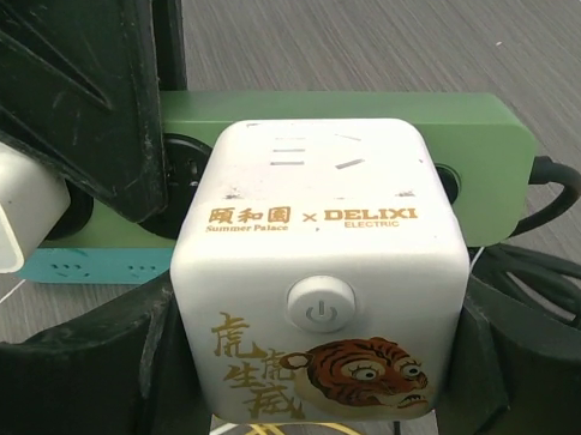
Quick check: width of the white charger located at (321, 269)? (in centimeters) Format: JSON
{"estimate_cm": 5}

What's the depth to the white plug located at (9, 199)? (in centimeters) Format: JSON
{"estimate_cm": 11}

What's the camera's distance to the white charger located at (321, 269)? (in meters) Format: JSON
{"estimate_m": 0.08}

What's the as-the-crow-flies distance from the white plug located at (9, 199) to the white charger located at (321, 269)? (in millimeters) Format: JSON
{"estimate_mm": 82}

